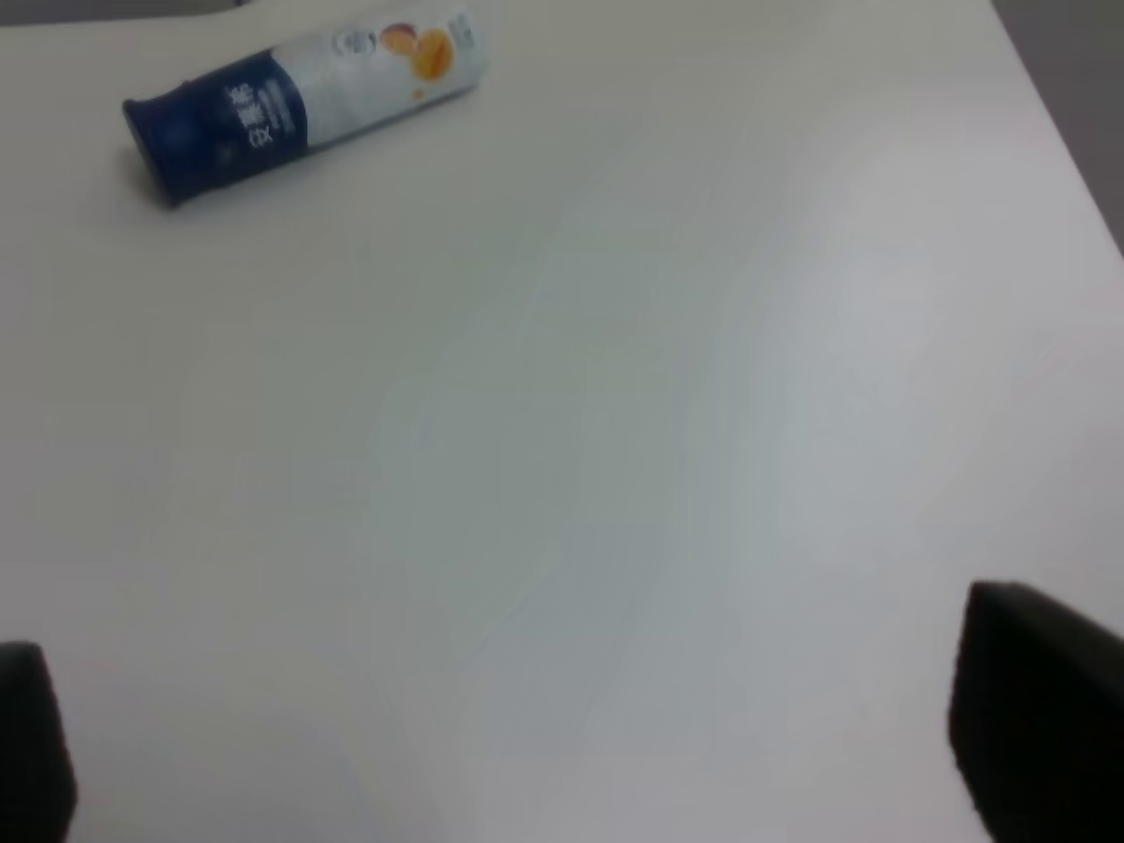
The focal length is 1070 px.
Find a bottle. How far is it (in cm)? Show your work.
Position in the image: (274, 106)
Opposite edges: (143, 156), (477, 35)
Size in pixels = √((477 - 143)² + (156 - 35)²) = 355 px
Physical size ≈ 16.8 cm
Distance = focal length · physical size / size in pixels = 1070 · 16.8 / 355 = 50.6 cm
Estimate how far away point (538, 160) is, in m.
0.538
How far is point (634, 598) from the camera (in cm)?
40.6
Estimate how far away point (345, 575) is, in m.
0.409
